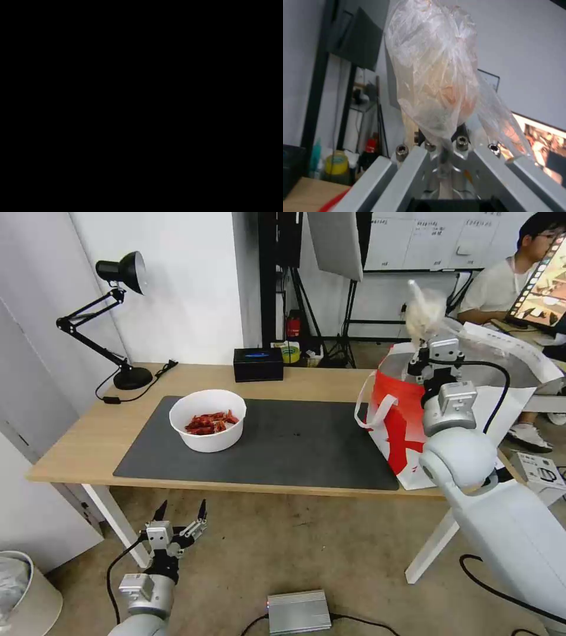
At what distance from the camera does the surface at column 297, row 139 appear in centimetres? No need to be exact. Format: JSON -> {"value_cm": 76}
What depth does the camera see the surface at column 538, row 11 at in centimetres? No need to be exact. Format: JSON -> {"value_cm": 292}
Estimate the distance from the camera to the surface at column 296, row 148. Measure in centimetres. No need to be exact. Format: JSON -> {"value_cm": 57}
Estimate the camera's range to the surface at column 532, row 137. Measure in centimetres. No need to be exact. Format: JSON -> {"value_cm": 110}
